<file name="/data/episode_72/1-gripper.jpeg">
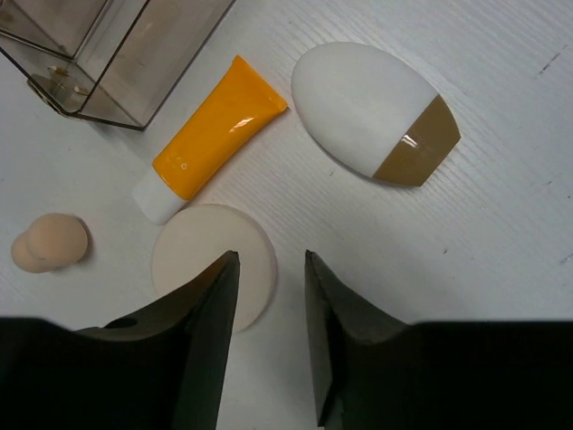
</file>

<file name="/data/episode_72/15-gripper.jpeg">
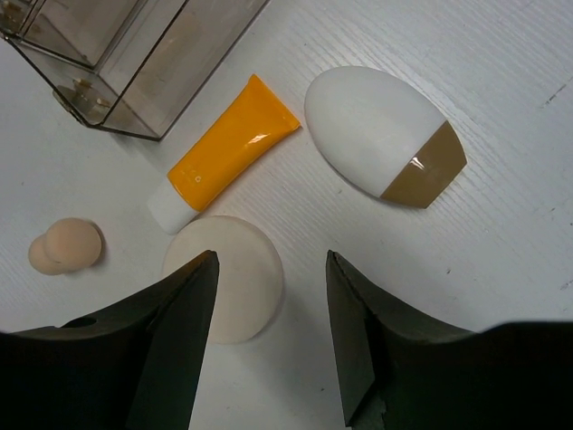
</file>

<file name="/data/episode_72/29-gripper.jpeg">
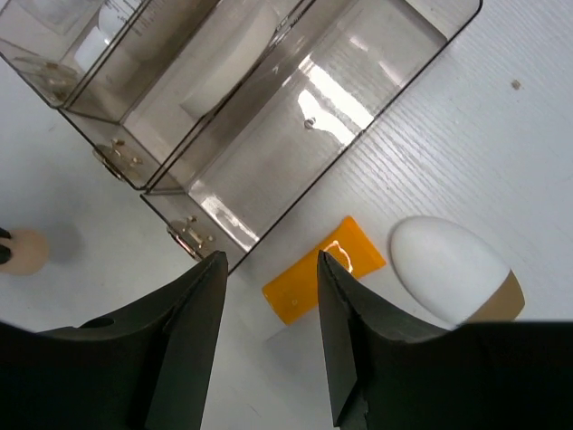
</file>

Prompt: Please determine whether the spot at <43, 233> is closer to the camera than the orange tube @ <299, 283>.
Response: no

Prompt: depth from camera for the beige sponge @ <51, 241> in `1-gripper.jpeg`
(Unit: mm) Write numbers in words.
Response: two hundred thirty-eight millimetres

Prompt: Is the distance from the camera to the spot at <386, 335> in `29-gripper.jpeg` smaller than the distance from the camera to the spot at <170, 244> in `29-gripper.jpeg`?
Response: yes

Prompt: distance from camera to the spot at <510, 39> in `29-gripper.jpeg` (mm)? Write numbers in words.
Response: two hundred forty-nine millimetres

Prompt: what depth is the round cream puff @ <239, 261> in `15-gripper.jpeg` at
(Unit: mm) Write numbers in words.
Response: two hundred forty-one millimetres

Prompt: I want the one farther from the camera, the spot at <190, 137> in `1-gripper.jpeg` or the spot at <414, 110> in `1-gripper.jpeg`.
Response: the spot at <190, 137> in `1-gripper.jpeg`

